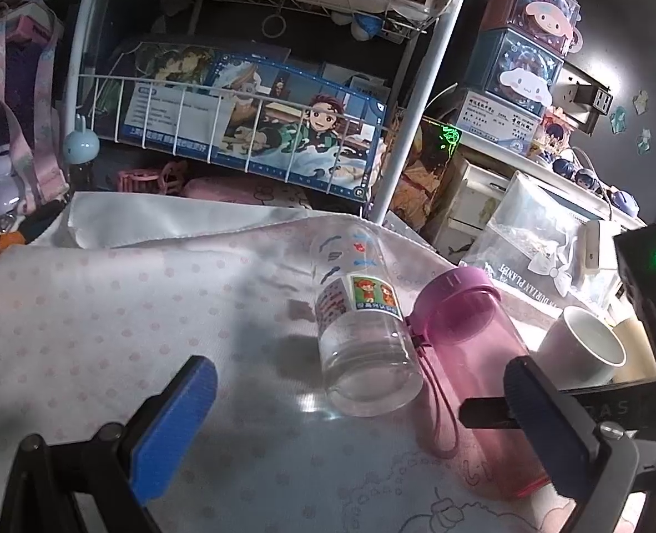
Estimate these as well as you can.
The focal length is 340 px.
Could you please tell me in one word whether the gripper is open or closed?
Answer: Open
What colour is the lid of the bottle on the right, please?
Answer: Pinkish purple
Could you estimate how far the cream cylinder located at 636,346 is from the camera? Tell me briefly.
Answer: Somewhere near 0.237 m.
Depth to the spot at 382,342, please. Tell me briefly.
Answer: Looks like 0.187 m.
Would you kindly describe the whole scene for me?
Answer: Two bottles lie on a pale, patterned covering, with the jaws of a gripper reaching in from either side. Behind them is a white wire rack holding a colourful illustrated item, and to the right is a cluttered area with a white cup, a clear bag and some small boxes.
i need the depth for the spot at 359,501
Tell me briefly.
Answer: The camera is 0.152 m from the spot at 359,501.
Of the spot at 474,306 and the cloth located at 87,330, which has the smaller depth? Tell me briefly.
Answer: The cloth located at 87,330 is nearer the lens.
